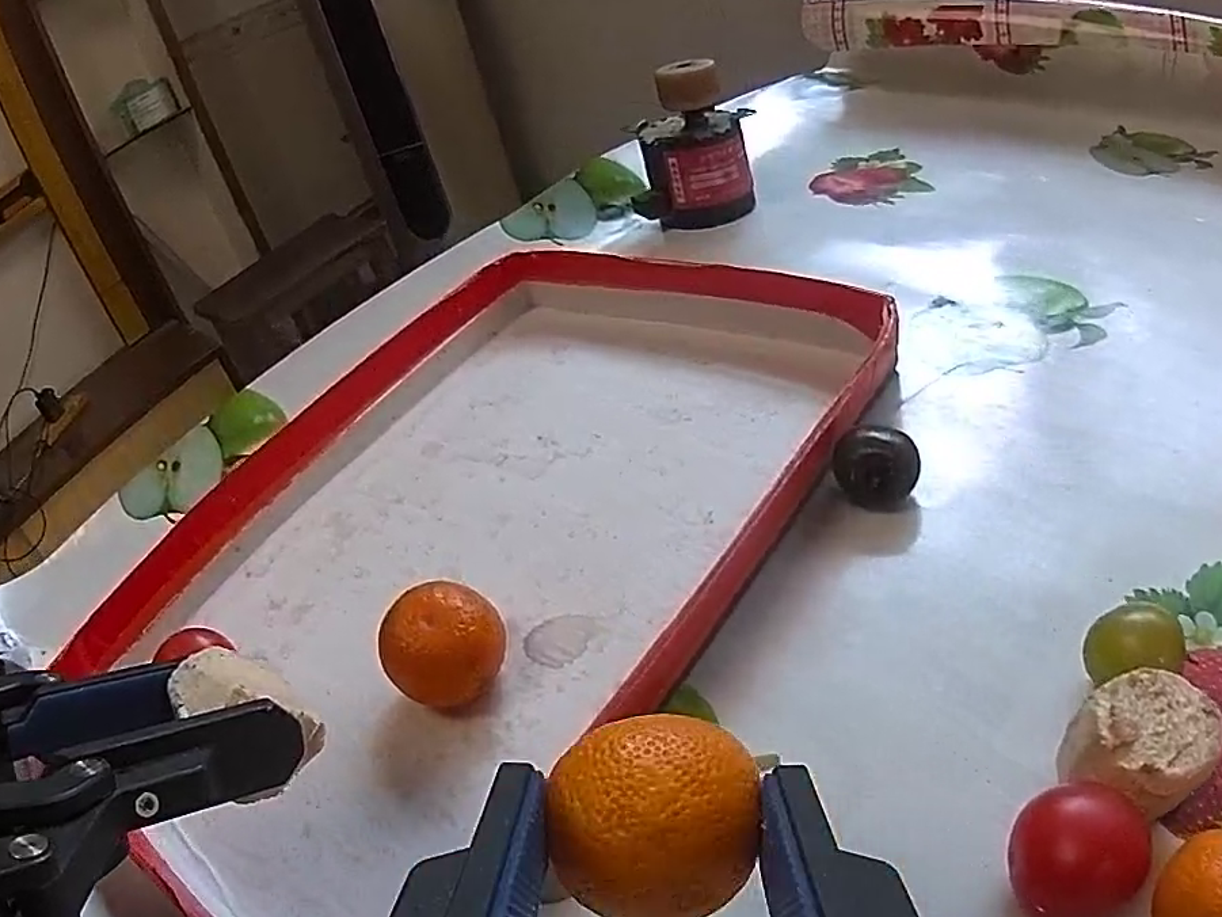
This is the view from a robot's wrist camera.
the dark plum, width
=> 29mm.
Determine whether the dark jar or the tomato is closer to the camera.
=> The tomato.
Which object lies further away from the lens, the dark plum or the green fruit?
=> The dark plum.
